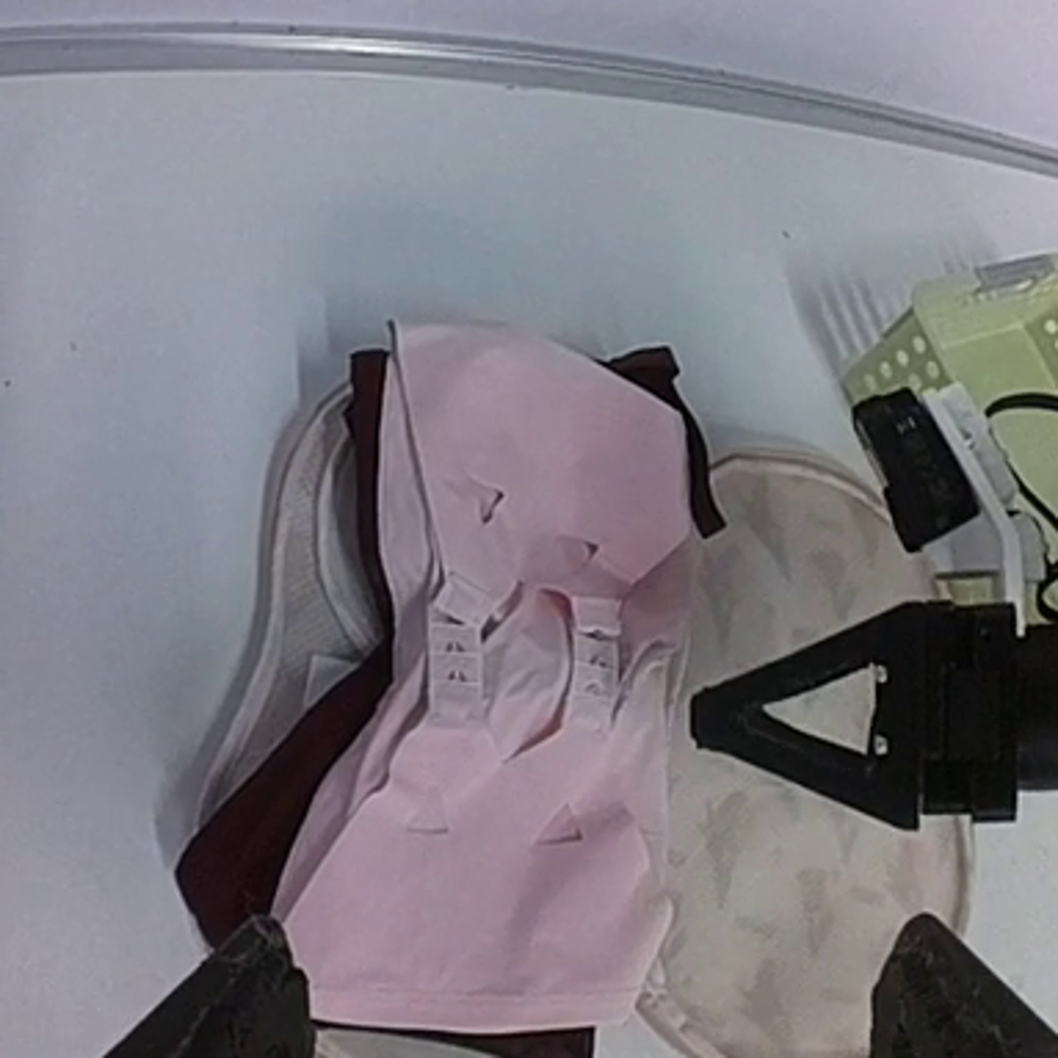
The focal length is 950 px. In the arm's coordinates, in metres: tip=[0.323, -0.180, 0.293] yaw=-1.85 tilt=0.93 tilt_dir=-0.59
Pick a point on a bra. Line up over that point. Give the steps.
Bra: at (255, 824)
Spot straight below the gripper: (339, 914)
Error right in the picture ≈ -0.029 m
Error up in the picture ≈ 0.029 m
Picture right, in the arm's axes = (cos(yaw), sin(yaw)) = (cos(-1.85), sin(-1.85)) = (-0.276, -0.961)
Picture up, in the arm's axes = (-sin(yaw), cos(yaw)) = (0.961, -0.276)
Move = error right × picture right + error up × picture up = -0.029 × (-0.276, -0.961) + 0.029 × (0.961, -0.276) = (0.036, 0.020) m
Target = tip + move = (0.323, -0.180) + (0.036, 0.020) = (0.359, -0.160) m
Distance to move = √(0.036² + 0.020²) = 0.041 m
Lined up already (within 0.02 m)? 0.041 ≥ 0.02, so no
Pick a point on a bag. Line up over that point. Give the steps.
Bag: at (808, 893)
Spot straight below the gripper: (339, 914)
Error right in the picture ≈ 0.219 m
Error up in the picture ≈ 0.009 m
Picture right, in the arm's axes = (cos(yaw), sin(yaw)) = (cos(-1.85), sin(-1.85)) = (-0.276, -0.961)
Picture up, in the arm's axes = (-sin(yaw), cos(yaw)) = (0.961, -0.276)
Move = error right × picture right + error up × picture up = 0.219 × (-0.276, -0.961) + 0.009 × (0.961, -0.276) = (-0.052, -0.213) m
Target = tip + move = (0.323, -0.180) + (-0.052, -0.213) = (0.271, -0.393) m
Distance to move = √((-0.052)² + (-0.213)²) = 0.219 m
Lined up already (within 0.02 m)? 0.219 ≥ 0.02, so no
